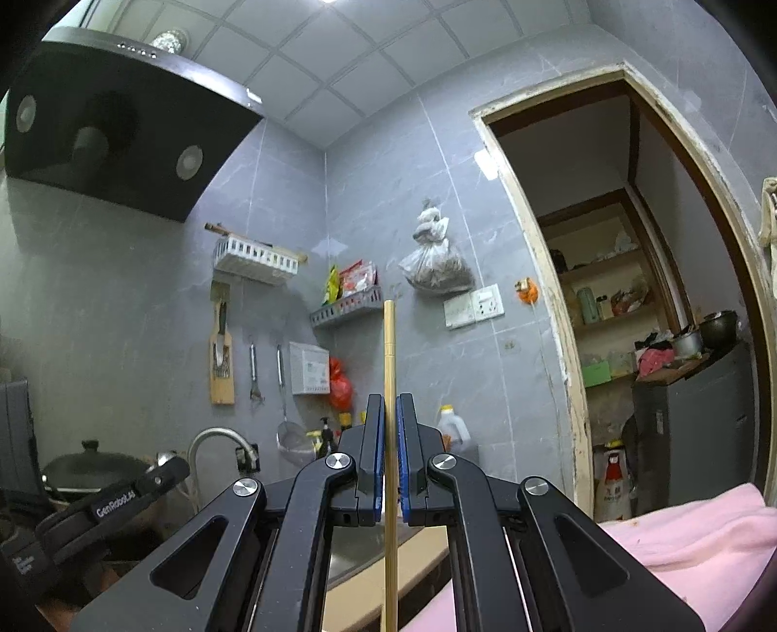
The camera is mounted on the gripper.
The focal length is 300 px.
In the image, to move the white container at (309, 360) to the doorway, is the direction down or up? -> Up
Is the white container at (309, 360) wider than 20 centimetres across? -> No
For a robot that picked up the doorway, which way would it carry it to reach the white container at (309, 360), left or right in the frame? -> Left
